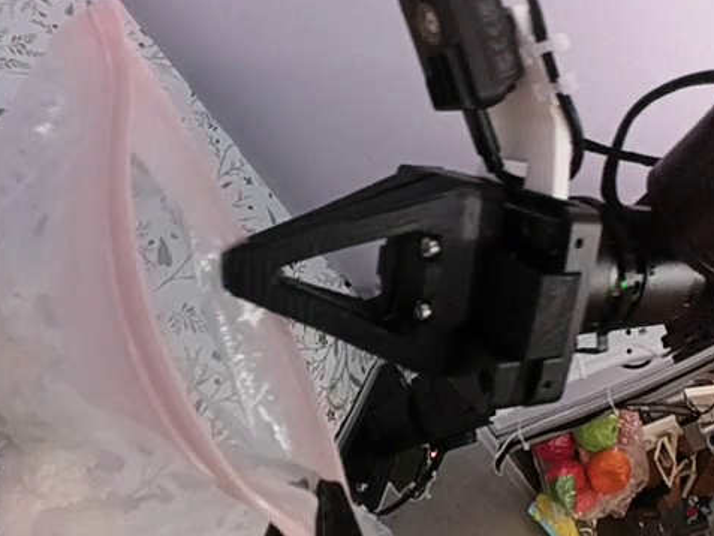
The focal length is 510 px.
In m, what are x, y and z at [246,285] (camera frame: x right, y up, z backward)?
(-0.034, -0.005, -0.157)

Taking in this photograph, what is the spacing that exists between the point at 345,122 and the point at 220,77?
190 mm

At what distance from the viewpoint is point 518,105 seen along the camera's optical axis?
0.161 meters

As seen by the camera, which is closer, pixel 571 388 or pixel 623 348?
pixel 623 348

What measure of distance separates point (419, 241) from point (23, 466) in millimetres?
251

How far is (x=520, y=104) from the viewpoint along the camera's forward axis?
0.161 metres

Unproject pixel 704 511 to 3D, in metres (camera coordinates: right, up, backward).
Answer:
(3.167, -2.205, -3.553)

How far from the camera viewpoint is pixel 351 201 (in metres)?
0.169

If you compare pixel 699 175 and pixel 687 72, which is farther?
pixel 687 72

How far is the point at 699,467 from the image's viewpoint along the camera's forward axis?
345.5 centimetres

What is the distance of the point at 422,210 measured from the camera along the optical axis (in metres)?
0.153

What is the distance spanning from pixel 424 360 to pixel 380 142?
50.2 centimetres

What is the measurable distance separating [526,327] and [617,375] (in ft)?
2.133

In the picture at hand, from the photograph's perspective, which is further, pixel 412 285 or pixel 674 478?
pixel 674 478

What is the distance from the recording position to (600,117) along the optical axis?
54.1 centimetres

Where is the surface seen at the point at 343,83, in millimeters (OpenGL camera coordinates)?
(-15, 231, -611)

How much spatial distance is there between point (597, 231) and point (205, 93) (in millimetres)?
647

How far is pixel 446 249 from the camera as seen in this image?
0.157m

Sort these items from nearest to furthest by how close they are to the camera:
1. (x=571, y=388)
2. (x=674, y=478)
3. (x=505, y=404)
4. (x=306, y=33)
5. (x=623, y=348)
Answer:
(x=505, y=404)
(x=623, y=348)
(x=306, y=33)
(x=571, y=388)
(x=674, y=478)

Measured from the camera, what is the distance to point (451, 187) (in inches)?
6.09

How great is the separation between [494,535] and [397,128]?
58.6 centimetres

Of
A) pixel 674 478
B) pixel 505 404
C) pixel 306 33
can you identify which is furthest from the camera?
pixel 674 478

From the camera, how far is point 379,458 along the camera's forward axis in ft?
1.797
